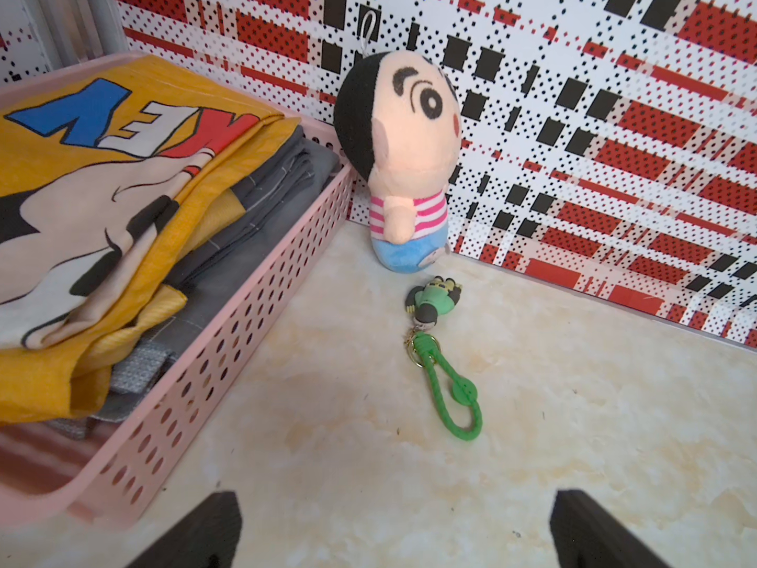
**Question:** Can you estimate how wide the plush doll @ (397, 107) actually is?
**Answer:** 3.4 inches

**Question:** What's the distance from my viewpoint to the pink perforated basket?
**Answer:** 4.9 inches

